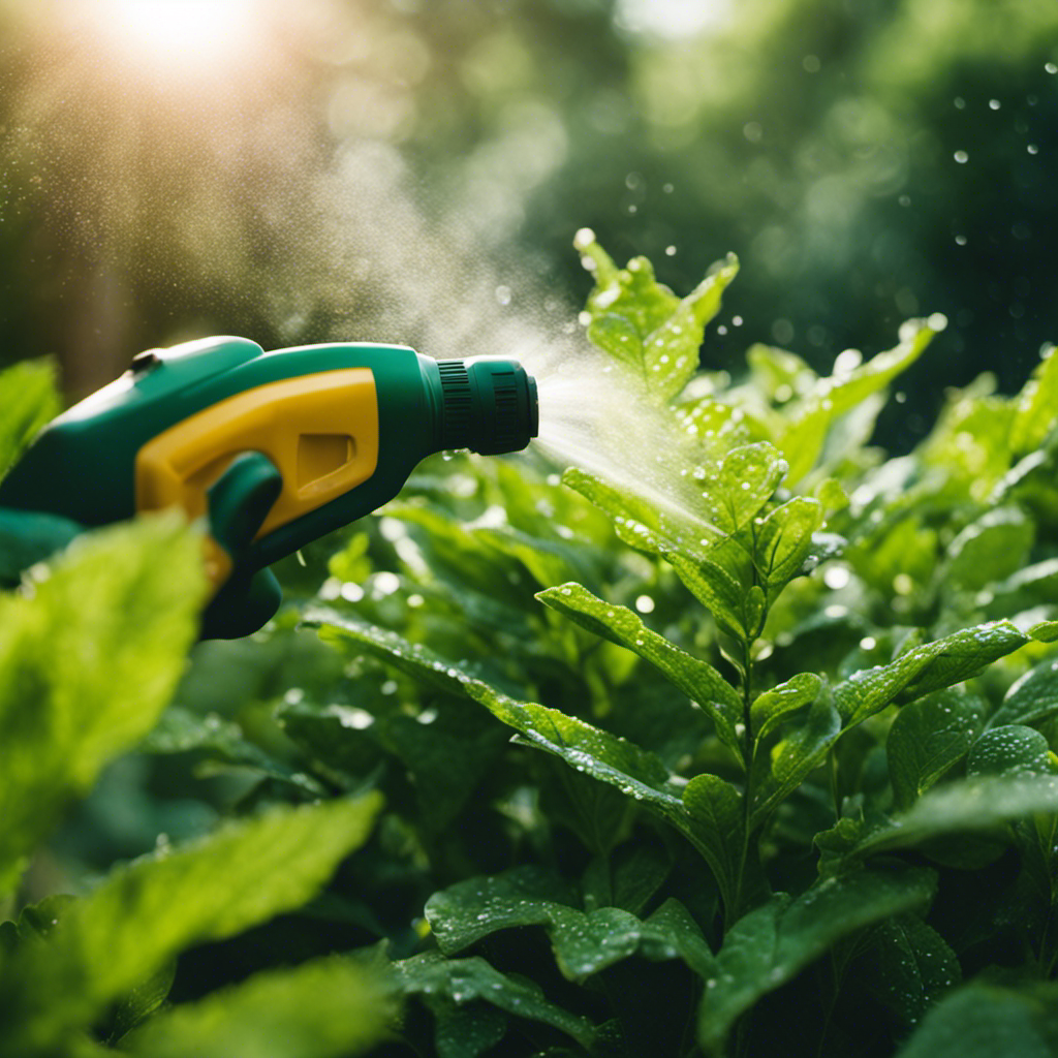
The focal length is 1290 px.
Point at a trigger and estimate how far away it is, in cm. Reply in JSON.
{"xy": [243, 499], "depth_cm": 50.6}
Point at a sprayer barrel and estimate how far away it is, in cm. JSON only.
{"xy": [486, 405], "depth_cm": 57.1}
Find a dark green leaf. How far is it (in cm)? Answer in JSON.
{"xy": [800, 937], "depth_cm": 44.1}
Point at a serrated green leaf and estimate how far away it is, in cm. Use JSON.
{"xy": [561, 924], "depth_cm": 49.6}
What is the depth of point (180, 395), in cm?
51.0
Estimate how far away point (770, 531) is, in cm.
51.8
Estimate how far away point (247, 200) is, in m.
0.760
